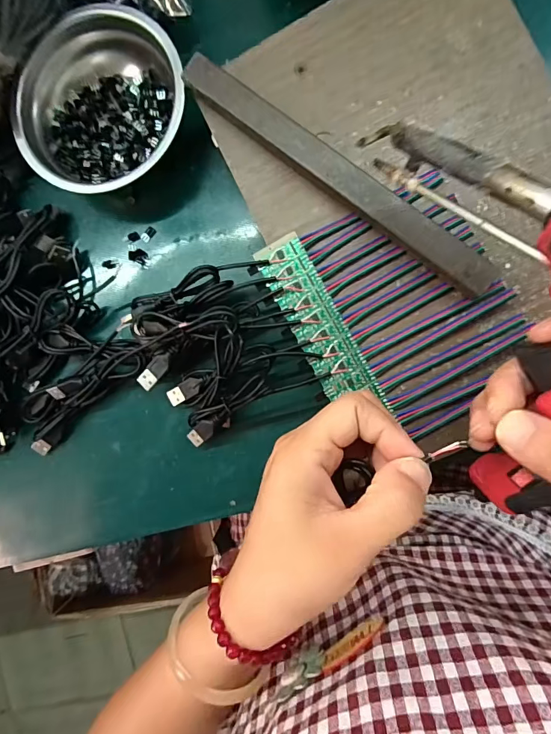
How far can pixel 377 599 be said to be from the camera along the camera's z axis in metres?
0.236

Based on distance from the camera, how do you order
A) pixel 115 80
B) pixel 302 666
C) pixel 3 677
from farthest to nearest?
pixel 3 677 → pixel 115 80 → pixel 302 666

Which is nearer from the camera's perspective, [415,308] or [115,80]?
[415,308]

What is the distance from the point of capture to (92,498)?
1.065ft

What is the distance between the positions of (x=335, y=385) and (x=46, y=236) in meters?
0.256

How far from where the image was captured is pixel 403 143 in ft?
0.631

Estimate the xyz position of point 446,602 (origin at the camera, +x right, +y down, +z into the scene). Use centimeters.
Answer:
(8.9, 12.4, 21.3)

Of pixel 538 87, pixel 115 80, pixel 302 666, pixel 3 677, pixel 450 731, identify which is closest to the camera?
pixel 450 731

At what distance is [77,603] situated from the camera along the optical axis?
3.042 ft

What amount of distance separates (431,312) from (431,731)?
0.209 meters

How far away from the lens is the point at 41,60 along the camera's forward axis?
0.966ft

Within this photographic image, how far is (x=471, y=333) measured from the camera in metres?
0.254

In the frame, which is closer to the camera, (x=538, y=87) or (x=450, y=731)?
(x=450, y=731)

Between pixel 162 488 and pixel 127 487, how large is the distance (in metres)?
0.030

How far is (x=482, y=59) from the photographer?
25.3cm

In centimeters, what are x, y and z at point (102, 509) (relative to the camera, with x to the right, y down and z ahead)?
(-13.8, 11.4, 32.3)

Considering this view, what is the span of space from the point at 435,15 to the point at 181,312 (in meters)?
0.252

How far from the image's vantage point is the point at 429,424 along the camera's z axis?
25.8 centimetres

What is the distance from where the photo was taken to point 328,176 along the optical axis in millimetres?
251

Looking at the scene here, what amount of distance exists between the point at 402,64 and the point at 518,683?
0.340 meters

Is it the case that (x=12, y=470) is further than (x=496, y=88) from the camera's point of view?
Yes

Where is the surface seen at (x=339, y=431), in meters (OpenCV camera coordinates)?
(0.029, 0.029, 0.185)

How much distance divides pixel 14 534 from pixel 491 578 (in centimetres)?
35.8
